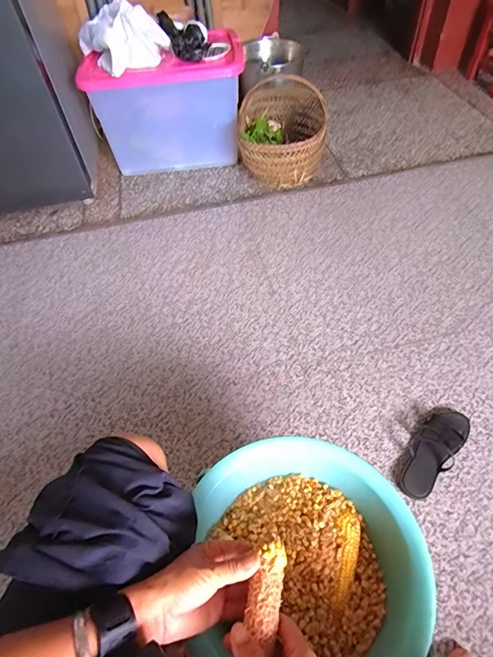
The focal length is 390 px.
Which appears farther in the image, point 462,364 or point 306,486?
point 462,364

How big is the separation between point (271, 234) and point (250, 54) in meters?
0.934

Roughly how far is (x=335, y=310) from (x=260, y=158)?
0.654m

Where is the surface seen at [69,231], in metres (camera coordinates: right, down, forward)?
(-0.670, -0.367, 1.475)

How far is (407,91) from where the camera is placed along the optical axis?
199.1 centimetres

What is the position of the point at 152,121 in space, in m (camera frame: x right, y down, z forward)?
(-0.373, -0.822, 1.542)

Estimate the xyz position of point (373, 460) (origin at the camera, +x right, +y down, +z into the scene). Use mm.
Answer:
(291, 304, 894)

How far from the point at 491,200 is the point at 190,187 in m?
1.138

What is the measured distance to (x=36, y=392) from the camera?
104.2cm

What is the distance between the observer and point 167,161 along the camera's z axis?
66.40 inches

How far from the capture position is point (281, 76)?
5.189ft

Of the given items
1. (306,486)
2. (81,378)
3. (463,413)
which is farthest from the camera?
(81,378)

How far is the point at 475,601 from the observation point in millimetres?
719

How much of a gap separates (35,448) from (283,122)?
1.565 meters

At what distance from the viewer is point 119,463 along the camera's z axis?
47.9 cm

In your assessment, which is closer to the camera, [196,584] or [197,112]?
[196,584]

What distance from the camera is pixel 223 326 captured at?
114.7 cm

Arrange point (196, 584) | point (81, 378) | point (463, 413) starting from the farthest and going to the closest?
point (81, 378) > point (463, 413) > point (196, 584)

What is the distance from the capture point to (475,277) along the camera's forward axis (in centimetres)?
120.6

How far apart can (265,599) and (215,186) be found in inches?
57.93

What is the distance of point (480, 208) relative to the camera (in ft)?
4.579

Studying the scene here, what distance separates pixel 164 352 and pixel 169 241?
472 mm
